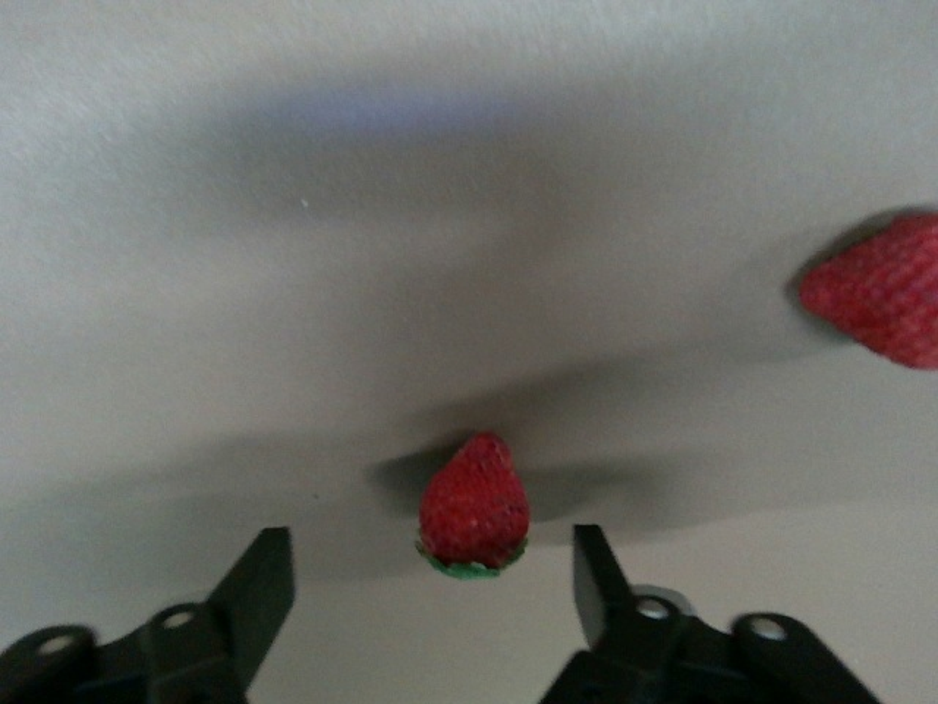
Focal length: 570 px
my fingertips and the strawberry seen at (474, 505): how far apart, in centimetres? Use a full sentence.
The gap from the gripper tips to the strawberry seen at (474, 505) is around 3 centimetres.
